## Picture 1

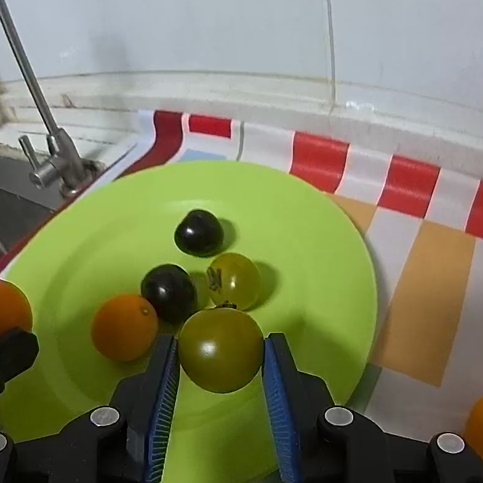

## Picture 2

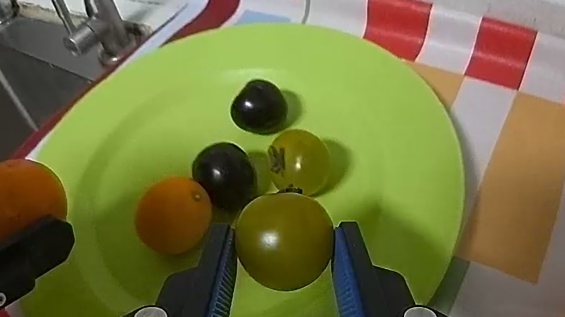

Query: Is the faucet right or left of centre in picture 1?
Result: left
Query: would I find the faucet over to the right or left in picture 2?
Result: left
